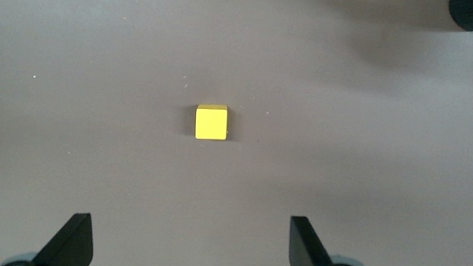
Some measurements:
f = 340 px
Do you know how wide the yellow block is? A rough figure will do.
around 5 centimetres
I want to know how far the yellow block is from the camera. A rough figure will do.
around 54 centimetres
